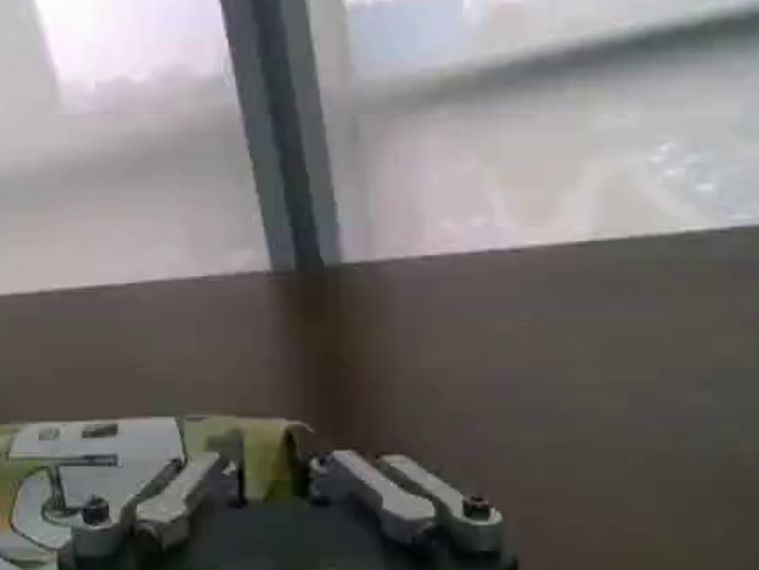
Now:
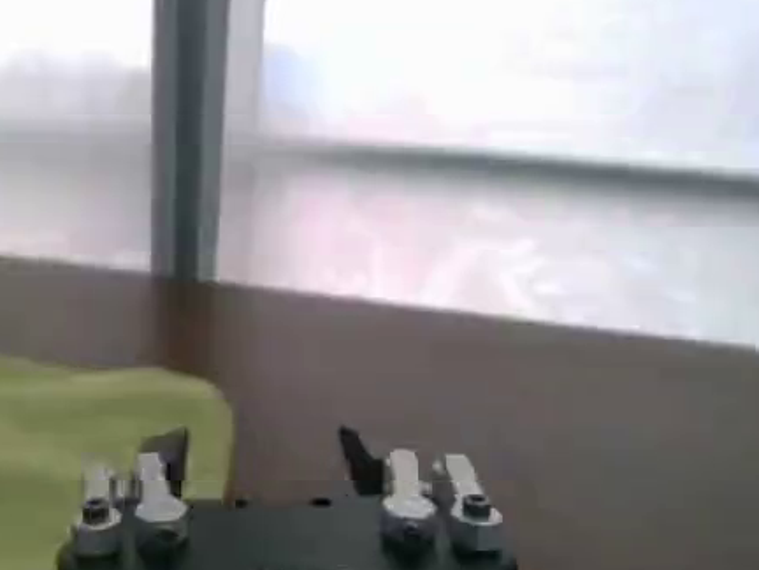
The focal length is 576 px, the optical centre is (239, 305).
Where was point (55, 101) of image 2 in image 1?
[140, 114]
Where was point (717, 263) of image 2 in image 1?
out of view
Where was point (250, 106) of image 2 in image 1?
[343, 64]
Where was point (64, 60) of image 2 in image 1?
[140, 71]
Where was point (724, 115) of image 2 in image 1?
out of view
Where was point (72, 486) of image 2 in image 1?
out of view
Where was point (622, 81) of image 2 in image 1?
out of view
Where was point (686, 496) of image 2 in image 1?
out of view
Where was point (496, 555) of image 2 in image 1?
on the gripper
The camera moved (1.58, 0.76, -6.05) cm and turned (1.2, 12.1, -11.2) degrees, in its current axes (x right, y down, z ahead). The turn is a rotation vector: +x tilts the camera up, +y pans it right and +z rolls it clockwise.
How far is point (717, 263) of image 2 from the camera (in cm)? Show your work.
In image 1: out of view, so can't triangulate
Estimated depth ≈ 71.5 cm
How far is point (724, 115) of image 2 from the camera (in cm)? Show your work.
In image 1: out of view, so can't triangulate
Estimated depth ≈ 65.5 cm
